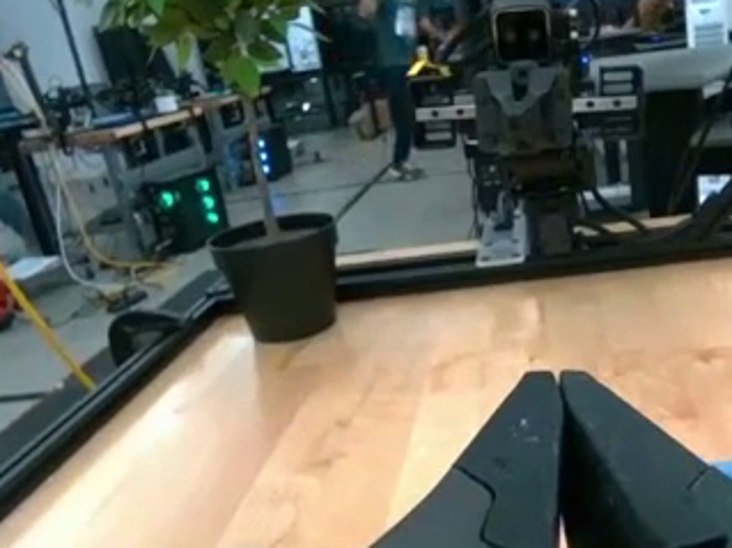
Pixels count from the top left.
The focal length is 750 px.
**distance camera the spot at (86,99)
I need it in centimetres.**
468.5 centimetres from the camera.

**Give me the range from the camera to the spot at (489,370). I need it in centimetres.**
The camera is 56.8 centimetres from the spot at (489,370).

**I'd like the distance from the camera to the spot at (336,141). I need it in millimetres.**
Maybe 6154 millimetres.

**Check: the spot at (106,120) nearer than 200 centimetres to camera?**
Nope.

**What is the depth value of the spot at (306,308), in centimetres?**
Estimated at 70.9 centimetres.

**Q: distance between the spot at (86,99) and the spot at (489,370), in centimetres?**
~458.7 centimetres

